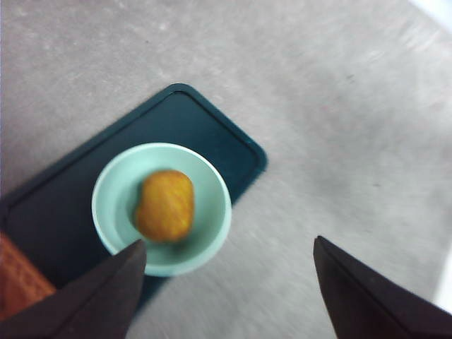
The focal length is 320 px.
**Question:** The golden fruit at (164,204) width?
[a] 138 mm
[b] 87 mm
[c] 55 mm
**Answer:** c

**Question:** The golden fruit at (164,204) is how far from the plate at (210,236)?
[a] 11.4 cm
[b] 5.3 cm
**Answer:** b

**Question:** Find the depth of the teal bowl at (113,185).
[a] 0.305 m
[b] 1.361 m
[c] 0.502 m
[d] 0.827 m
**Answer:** a

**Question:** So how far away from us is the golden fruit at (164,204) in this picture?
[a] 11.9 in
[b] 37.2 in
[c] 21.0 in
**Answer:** a

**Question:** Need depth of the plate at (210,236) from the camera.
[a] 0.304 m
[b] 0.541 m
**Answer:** a

